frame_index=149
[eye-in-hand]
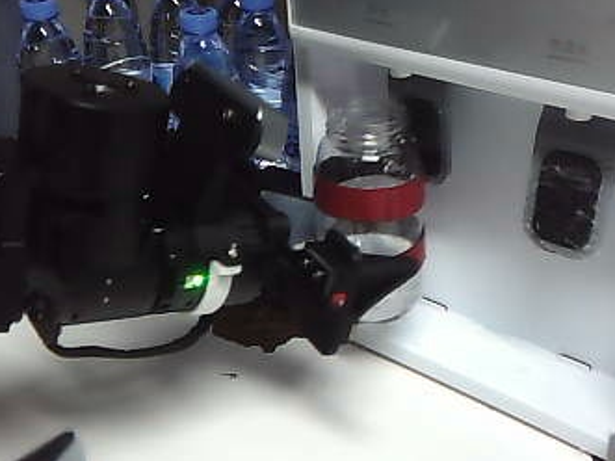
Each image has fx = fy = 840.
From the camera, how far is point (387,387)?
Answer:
54.4 cm.
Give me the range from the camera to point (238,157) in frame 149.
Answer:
39.8 cm.
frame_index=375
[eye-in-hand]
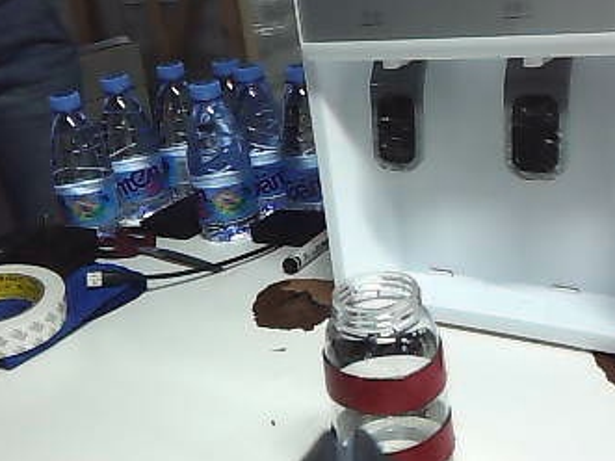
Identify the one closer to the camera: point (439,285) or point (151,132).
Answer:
Point (439,285).
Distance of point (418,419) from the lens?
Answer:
42.1 cm.
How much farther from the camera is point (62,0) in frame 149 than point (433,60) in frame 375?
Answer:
146.0 cm.
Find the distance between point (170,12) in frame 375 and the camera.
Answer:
266.1 cm.
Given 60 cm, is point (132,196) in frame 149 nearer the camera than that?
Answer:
Yes.
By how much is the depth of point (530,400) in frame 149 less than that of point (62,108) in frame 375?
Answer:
40.5 cm.
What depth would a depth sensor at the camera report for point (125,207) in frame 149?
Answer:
38.0 cm.
